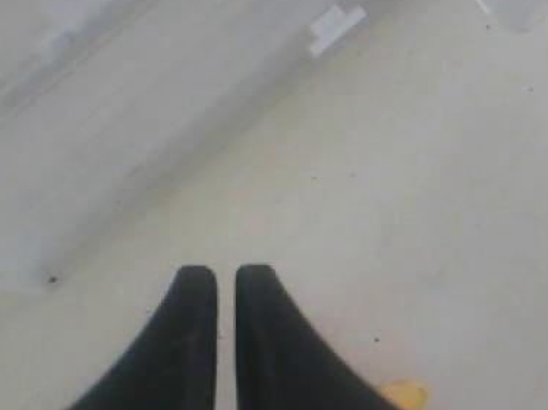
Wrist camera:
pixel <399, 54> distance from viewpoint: 14 inches
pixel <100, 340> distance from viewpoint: 13 inches
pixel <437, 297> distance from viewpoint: 13 inches
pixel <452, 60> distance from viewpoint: 14 inches
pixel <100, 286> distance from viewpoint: 13 inches
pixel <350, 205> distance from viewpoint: 13 inches
